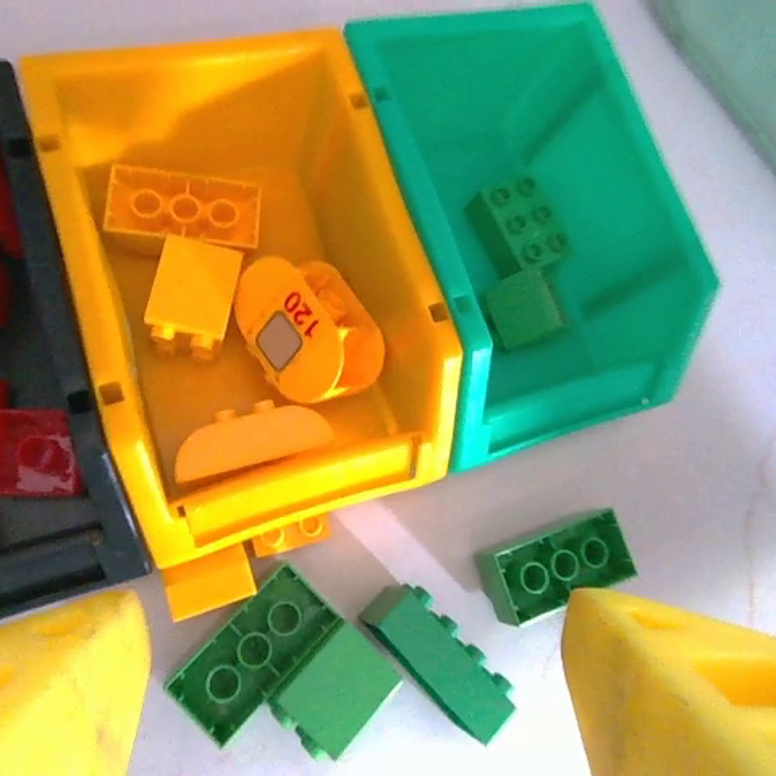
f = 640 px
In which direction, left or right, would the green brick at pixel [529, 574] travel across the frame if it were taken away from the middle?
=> right
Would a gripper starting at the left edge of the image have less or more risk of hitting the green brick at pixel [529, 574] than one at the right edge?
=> less
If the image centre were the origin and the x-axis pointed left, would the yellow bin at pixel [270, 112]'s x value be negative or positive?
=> positive
